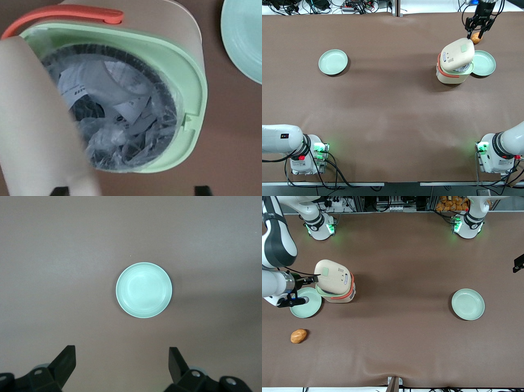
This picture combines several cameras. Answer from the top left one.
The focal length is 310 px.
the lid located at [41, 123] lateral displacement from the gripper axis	Left by 57 millimeters
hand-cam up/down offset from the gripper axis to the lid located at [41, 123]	Up by 26 millimeters
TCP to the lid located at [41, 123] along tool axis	31 millimeters
